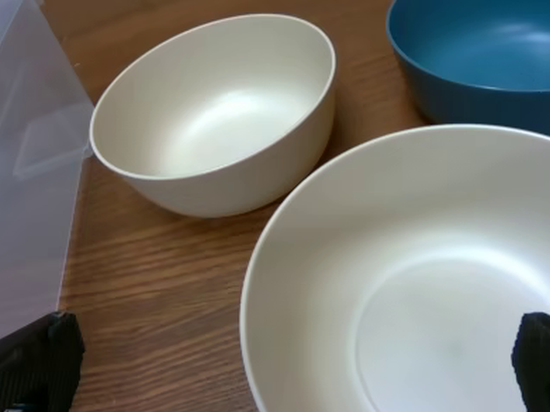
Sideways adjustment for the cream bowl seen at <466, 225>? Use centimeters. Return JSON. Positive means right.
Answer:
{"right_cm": 9.3}
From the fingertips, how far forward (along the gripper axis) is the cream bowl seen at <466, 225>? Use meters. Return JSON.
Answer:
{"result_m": 0.139}
